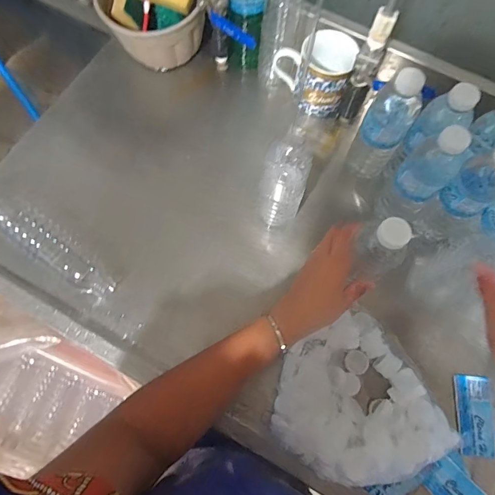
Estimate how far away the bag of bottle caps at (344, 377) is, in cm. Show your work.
Edges: (306, 337), (400, 481)
True span: about 21.6 cm
Span in the image = sqrt((400 - 306)^2 + (481 - 337)^2) = 172 px
Focal length: about 390 px
Depth = focal length * true span / span in the image = 390 * 21.6 / 172 = 49.0 cm
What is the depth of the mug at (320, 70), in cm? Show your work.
Edges: (339, 30), (308, 114)
True span: about 14.2 cm
Span in the image = sqrt((339 - 308)^2 + (114 - 30)^2) = 90 px
Depth = focal length * true span / span in the image = 390 * 14.2 / 90 = 61.5 cm
